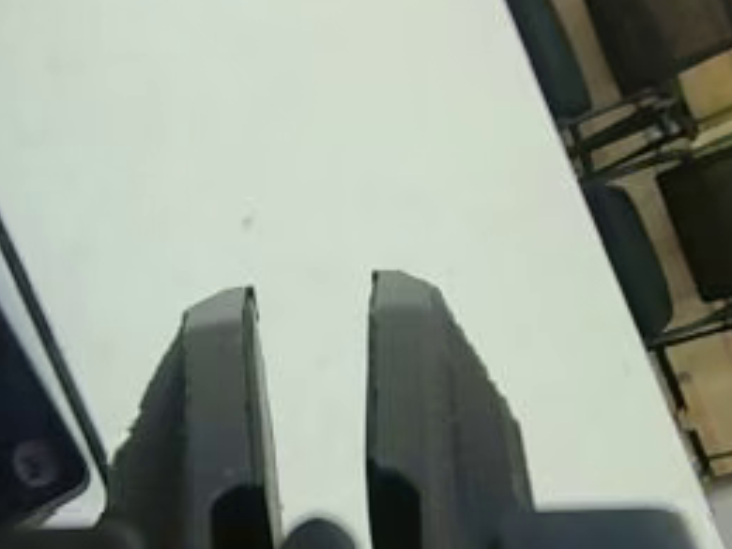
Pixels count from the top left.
Of point (26,221) and point (688,94), the one in front from the camera's view is point (26,221).
In this image, the depth of point (333,128) is roughly 0.33 metres.
Ranking point (693,353) and point (482,327) by depth, the farther comes out as point (693,353).
Relative to the camera, point (609,116) sits at a depth of 2.52 metres.
Going straight from point (482,327) to point (333,128) covers 0.12 metres.
